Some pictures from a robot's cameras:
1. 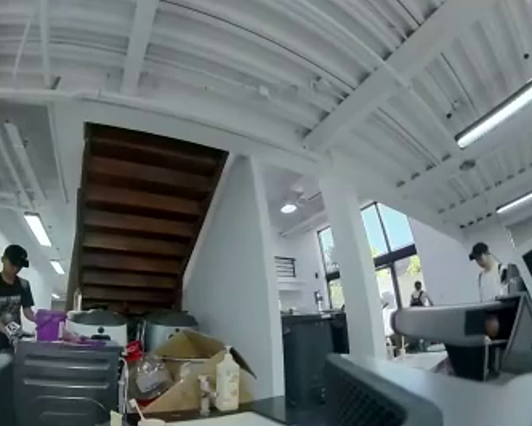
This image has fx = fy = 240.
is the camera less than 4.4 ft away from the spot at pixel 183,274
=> No.
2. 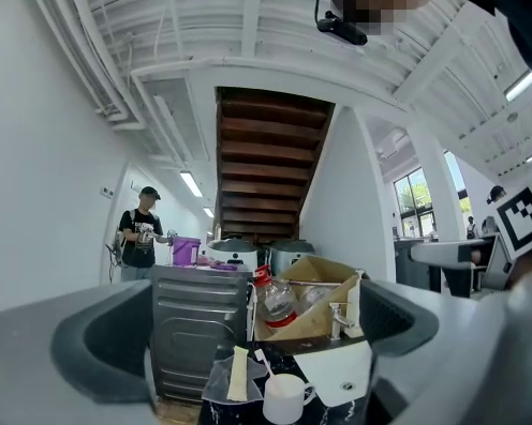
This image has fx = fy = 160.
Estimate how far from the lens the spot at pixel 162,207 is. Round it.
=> 9 ft or so.
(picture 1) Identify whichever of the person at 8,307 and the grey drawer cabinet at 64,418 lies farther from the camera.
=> The person is the more distant one.
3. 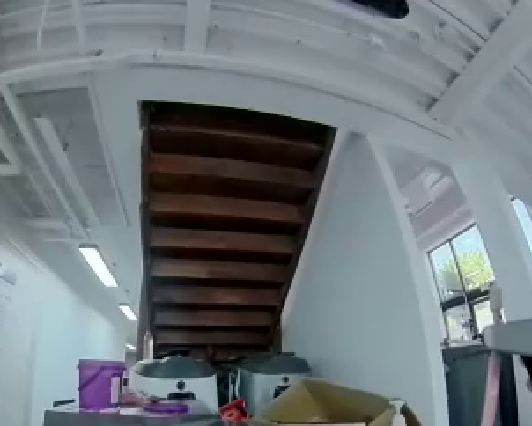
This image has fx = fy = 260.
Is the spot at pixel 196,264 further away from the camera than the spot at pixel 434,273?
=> No.
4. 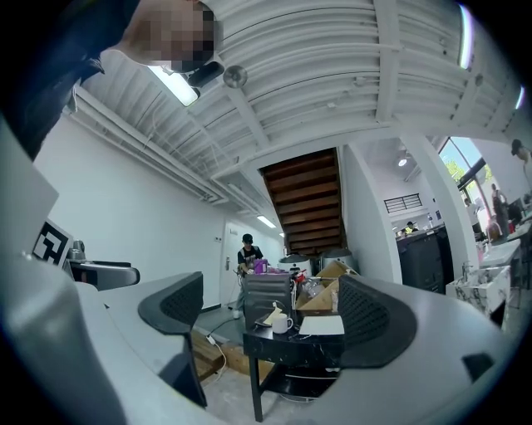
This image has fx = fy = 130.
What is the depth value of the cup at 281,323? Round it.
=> Estimated at 2 ft.
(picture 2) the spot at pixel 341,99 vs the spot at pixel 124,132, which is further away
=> The spot at pixel 124,132 is the more distant one.
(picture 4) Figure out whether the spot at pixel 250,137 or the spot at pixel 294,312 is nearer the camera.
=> The spot at pixel 294,312 is closer to the camera.
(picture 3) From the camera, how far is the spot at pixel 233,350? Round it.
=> It's 8 ft away.
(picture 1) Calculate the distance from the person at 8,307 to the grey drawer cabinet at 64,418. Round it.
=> Looks like 3 ft.
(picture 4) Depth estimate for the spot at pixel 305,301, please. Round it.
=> Close to 4 ft.
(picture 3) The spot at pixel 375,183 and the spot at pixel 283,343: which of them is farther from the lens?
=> Looks like the spot at pixel 283,343.
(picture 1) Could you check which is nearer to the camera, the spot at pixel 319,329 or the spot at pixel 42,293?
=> The spot at pixel 319,329 is closest.
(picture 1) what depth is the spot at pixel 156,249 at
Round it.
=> About 8 ft from the camera.
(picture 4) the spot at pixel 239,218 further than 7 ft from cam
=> Yes.
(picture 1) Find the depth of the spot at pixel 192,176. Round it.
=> Roughly 7 ft from the viewpoint.
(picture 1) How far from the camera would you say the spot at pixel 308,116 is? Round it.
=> Close to 7 ft.
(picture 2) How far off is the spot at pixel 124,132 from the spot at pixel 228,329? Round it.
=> They're about 8 ft apart.
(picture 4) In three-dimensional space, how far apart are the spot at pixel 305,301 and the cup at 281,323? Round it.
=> Somewhere around 2 ft.
